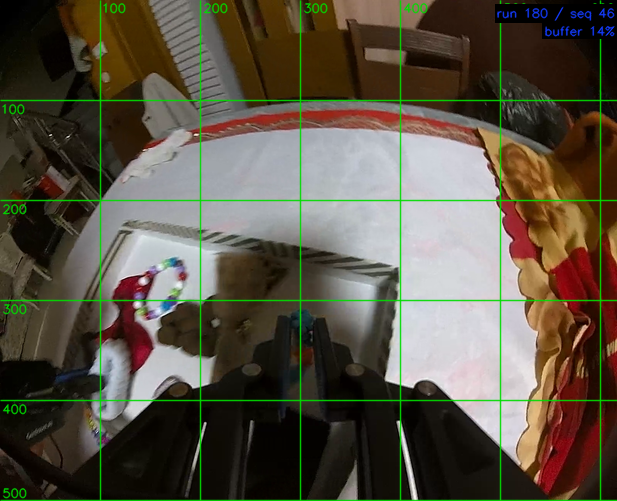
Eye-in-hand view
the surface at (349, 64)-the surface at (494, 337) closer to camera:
The surface at (494, 337)
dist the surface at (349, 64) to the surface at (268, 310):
79.7 centimetres
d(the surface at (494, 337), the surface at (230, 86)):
118.9 centimetres
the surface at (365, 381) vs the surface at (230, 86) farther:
The surface at (230, 86)
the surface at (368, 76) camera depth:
52.6 centimetres
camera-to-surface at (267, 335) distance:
18.4 centimetres
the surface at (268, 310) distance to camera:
19.5 centimetres
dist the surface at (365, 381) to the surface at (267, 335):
12.6 centimetres
